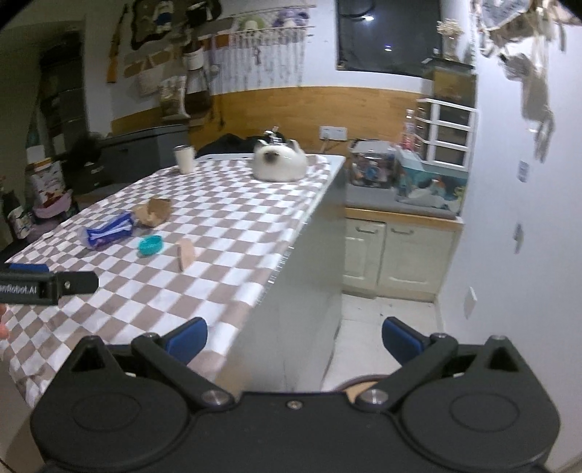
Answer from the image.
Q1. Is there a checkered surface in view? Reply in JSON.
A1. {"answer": "yes"}

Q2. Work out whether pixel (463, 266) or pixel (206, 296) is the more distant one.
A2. pixel (463, 266)

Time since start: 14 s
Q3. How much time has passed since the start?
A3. 14 seconds have passed since the start.

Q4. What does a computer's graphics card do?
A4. It processes and produces the images shown on a display.

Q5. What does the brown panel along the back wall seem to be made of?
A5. It seems to be made of wood.

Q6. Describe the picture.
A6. A black gripper with blue-lined fingers faces a long checkered counter with a few small items on it, in a room with white walls and cabinets.

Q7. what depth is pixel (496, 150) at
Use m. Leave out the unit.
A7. 0.718

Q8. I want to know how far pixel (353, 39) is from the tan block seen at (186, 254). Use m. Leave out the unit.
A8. 1.682

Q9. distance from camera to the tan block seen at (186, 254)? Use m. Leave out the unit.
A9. 0.416

